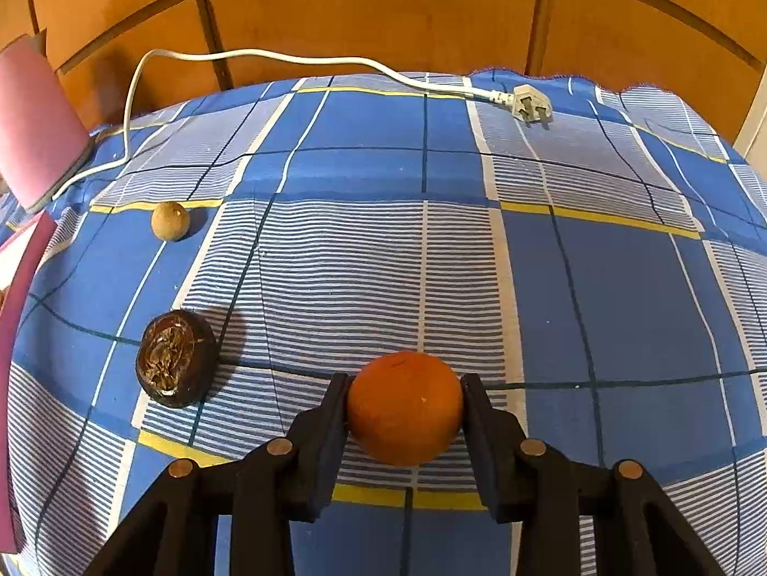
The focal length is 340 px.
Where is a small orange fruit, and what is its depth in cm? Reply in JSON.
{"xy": [404, 401], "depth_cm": 9.6}
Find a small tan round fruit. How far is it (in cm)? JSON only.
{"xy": [169, 222], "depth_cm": 17.0}
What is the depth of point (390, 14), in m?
0.27
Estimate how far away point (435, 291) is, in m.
0.16
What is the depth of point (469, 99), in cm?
27.4
